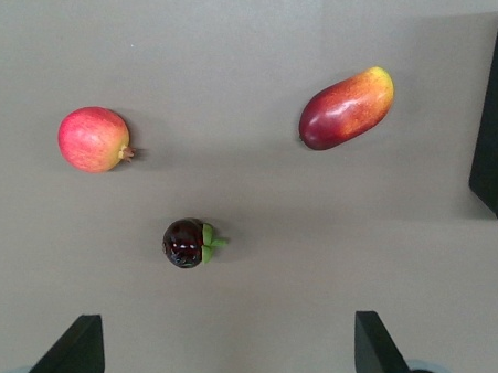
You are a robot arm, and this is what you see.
Question: With sorted(objs, key=lambda o: -o.x), would the oblong red-yellow mango appear after or before a detection at the image's centre column?
Answer: before

Question: If I tell someone standing where the camera is to look right of the oblong red-yellow mango to find the dark mangosteen, is that correct advice?
Answer: no

